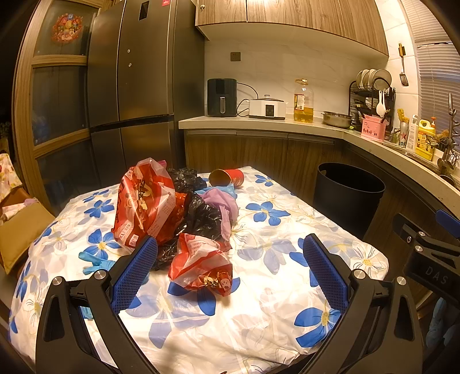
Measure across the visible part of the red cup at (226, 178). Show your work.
Actual size ≈ 10.2 cm
Opposite edges: (208, 178), (243, 178)
Size in the image = 243 - 208 = 35 px
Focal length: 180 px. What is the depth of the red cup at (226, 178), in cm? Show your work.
Distance from the camera = focal length * actual size / size in the image = 180 * 10.2 / 35 = 52.5 cm
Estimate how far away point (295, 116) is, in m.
1.197
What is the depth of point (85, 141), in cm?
98.8
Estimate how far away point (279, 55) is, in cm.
115.5
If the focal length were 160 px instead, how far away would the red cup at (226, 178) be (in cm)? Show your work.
Distance from the camera = focal length * actual size / size in the image = 160 * 10.2 / 35 = 46.6 cm
